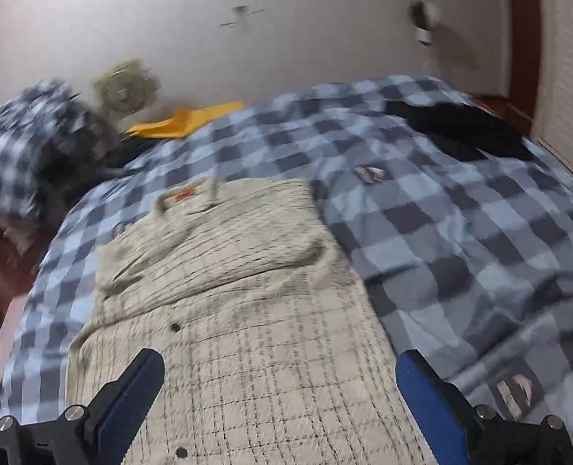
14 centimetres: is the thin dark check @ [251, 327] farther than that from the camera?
yes
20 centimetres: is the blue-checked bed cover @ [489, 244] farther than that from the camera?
yes
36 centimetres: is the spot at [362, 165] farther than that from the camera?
yes
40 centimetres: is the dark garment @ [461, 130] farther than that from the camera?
yes
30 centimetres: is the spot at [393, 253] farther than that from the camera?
yes
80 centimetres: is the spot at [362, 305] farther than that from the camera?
no
